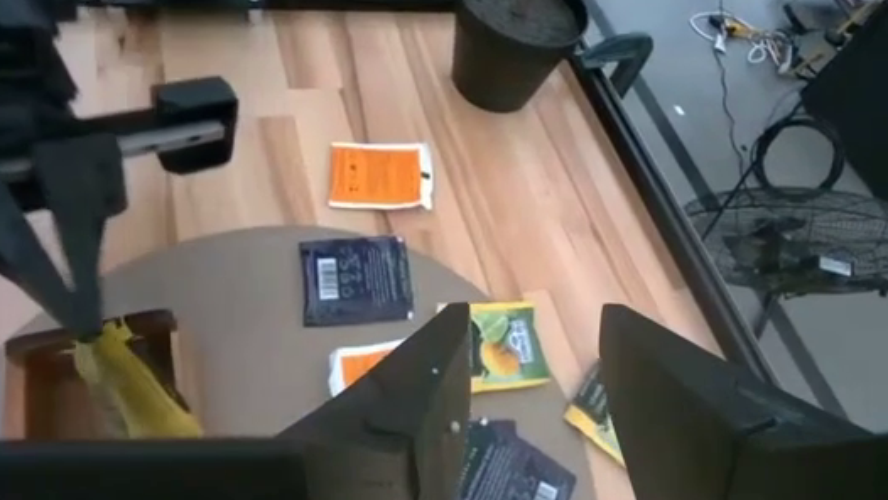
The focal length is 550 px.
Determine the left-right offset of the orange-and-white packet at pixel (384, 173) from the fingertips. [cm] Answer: left by 9.7 centimeters
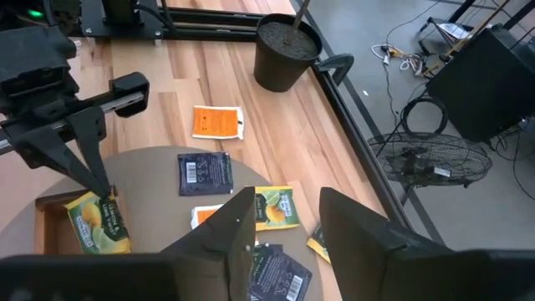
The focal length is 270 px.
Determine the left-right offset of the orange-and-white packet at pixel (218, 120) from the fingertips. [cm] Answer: left by 8.7 centimeters
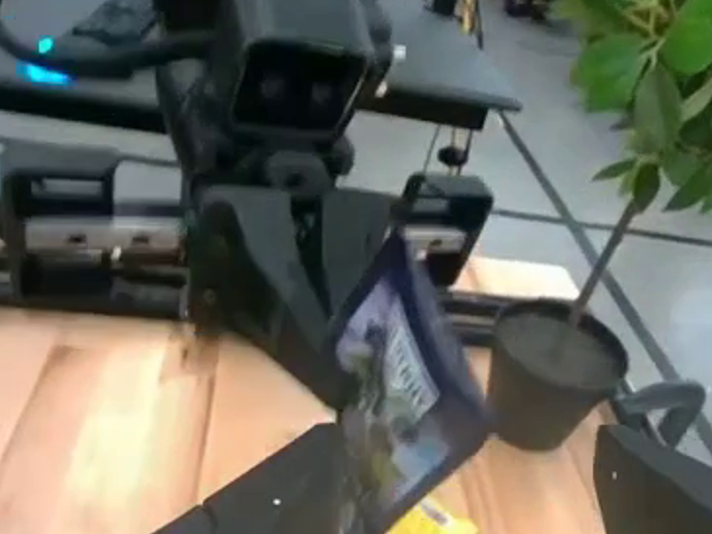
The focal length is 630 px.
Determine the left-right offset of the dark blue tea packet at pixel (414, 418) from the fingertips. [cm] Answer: left by 1.1 centimeters
